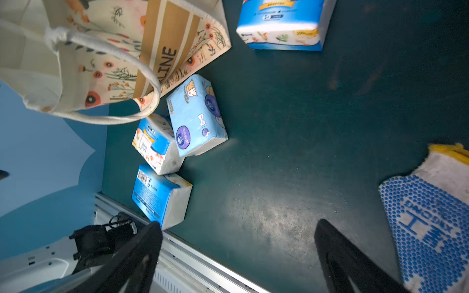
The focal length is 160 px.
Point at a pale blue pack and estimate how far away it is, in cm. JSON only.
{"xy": [193, 106], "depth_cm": 33.3}
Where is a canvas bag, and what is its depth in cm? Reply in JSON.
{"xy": [101, 71], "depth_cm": 27.3}
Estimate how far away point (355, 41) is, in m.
0.245
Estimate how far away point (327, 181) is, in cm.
25.2
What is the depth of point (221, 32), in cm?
36.2
